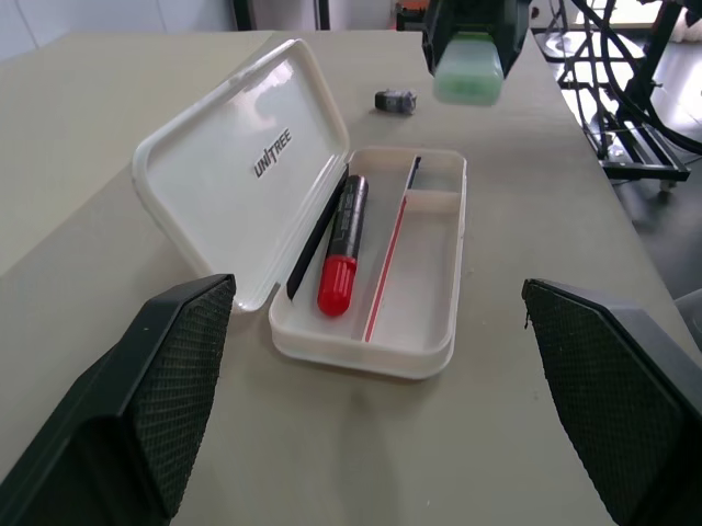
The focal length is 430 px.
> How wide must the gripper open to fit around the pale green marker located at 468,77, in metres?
0.034 metres
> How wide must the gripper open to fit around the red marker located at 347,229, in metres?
0.017 metres
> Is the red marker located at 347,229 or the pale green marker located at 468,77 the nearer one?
The closer one is the pale green marker.
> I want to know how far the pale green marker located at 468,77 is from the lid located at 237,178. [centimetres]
They're about 13.0 centimetres apart.
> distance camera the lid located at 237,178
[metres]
It's about 0.213 metres away.
